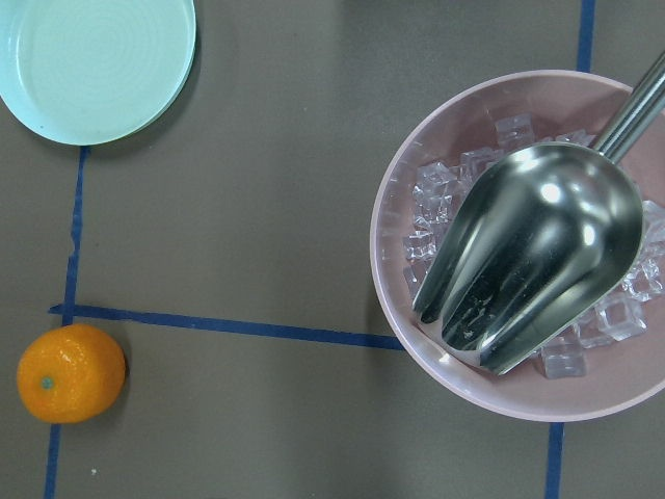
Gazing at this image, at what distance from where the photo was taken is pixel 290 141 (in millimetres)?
397

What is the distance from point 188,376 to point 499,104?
1.031 ft

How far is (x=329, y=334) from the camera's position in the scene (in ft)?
1.265

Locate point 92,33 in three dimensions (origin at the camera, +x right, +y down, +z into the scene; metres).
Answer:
(-0.211, -0.188, 0.420)

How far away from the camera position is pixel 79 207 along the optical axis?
418 mm

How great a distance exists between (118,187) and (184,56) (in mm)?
125

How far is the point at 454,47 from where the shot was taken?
0.383m

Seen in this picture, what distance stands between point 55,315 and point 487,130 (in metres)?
0.383

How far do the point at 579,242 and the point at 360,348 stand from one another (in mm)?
181

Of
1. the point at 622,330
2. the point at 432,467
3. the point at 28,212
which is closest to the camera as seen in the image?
the point at 622,330

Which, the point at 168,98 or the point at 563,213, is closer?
the point at 563,213

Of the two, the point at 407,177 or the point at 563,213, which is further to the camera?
the point at 407,177

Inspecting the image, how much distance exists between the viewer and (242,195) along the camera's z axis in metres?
0.400

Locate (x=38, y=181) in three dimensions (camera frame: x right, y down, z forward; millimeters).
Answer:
(-260, -59, 424)

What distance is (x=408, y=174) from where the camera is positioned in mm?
317

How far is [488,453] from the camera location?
1.201 ft

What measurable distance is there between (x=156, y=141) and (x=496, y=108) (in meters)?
0.276

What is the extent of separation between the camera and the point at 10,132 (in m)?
0.429

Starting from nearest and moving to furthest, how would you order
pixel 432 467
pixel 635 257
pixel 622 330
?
pixel 635 257, pixel 622 330, pixel 432 467

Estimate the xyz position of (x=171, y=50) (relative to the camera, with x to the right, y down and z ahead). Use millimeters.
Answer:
(-138, -168, 410)

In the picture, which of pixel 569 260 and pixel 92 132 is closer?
pixel 569 260

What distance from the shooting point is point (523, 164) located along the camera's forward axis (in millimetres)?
274

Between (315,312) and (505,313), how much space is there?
0.497 ft
